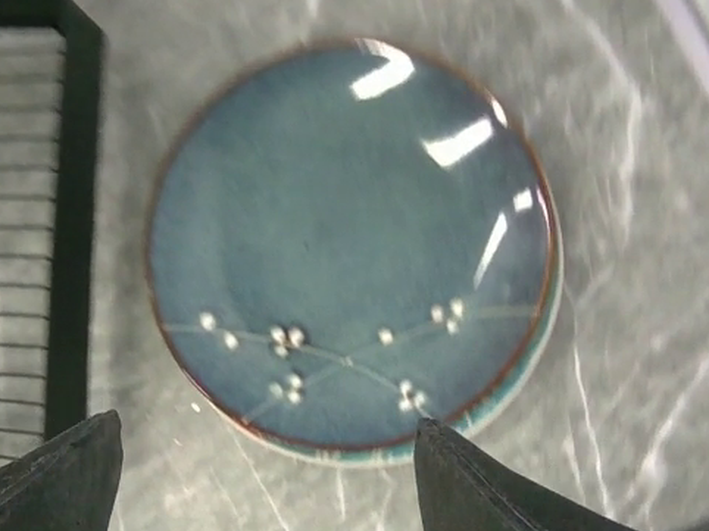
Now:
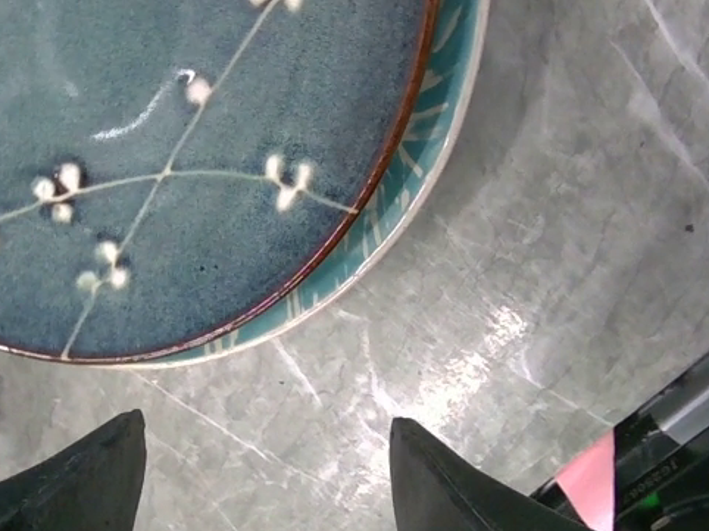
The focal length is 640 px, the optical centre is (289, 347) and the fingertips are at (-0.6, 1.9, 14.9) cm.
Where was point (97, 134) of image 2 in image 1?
[322, 325]
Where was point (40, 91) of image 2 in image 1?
[307, 293]
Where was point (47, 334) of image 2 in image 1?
[239, 404]
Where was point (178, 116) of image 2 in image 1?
[368, 340]
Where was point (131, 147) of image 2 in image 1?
[335, 340]
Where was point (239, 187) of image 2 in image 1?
[383, 387]
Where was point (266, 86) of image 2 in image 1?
[420, 352]
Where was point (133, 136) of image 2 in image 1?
[339, 335]
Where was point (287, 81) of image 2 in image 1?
[431, 356]
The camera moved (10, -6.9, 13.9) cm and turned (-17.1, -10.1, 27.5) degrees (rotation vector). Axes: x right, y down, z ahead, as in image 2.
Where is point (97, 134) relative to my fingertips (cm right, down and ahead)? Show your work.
Match in image 1: (322, 325)
Lens distortion: small
Corrected for the turn = (322, 325) rotated by (17.1, 10.1, -27.5) degrees = (376, 88)
Shift in x = 376 - 97 = 279 px
Pixels from centre = 376 - 289 = 87 px
Depth = (focal length * move right - pixels from centre * move ahead) / shift = (640 * 10 - 87 * 13.9) / 279 = (6400 - 1209.3) / 279 = 5190.7 / 279 = 18.6 cm
Right of the camera = (x - centre x) * depth / focal length = (97 - 289) * 18.6 / 640 = -5.6 cm
Down from the camera = (y - centre y) * depth / focal length = (134 - 347) * 18.6 / 640 = -6.2 cm
From the fingertips = (right, down, depth) - fingertips = (-5.6, -6.2, 18.6) - (-0.6, 1.9, 14.9) = (-5.0, -8.1, 3.7) cm
Would closing now pinch that exact spot? no
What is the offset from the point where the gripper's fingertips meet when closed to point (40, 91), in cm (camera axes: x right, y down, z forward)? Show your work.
Match in image 1: (307, 293)
Lens distortion: small
Corrected for the turn = (307, 293) rotated by (17.1, 10.1, -27.5) degrees = (346, 63)
Shift in x = 346 - 40 = 306 px
Pixels from centre = 346 - 289 = 57 px
Depth = (focal length * move right - pixels from centre * move ahead) / shift = (640 * 10 - 57 * 13.9) / 306 = (6400 - 792.3) / 306 = 5607.7 / 306 = 18.3 cm
Right of the camera = (x - centre x) * depth / focal length = (40 - 289) * 18.3 / 640 = -7.1 cm
Down from the camera = (y - centre y) * depth / focal length = (91 - 347) * 18.3 / 640 = -7.3 cm
From the fingertips = (right, down, depth) - fingertips = (-7.1, -7.3, 18.3) - (-0.6, 1.9, 14.9) = (-6.5, -9.2, 3.4) cm
Would closing now pinch that exact spot? no
